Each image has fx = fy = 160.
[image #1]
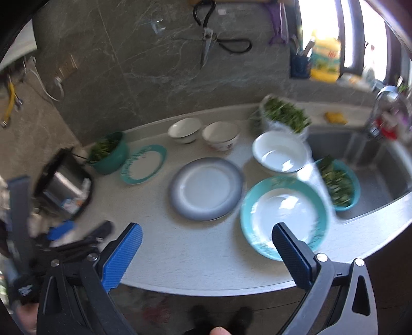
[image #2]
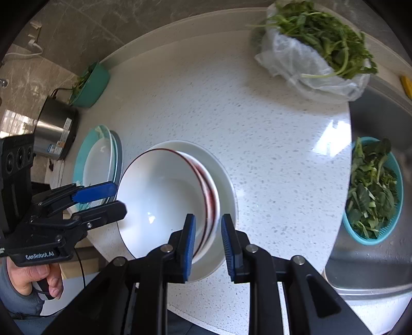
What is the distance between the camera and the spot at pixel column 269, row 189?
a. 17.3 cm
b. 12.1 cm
a.
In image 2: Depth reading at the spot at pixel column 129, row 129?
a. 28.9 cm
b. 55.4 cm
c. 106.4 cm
a.
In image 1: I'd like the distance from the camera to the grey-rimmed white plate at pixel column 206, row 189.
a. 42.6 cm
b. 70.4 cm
a.
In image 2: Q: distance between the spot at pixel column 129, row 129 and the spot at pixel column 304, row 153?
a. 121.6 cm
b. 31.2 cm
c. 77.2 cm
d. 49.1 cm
b.
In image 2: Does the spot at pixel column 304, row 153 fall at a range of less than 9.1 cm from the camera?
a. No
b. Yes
a.
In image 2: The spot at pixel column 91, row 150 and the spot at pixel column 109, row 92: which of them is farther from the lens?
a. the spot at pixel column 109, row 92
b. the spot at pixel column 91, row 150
a.
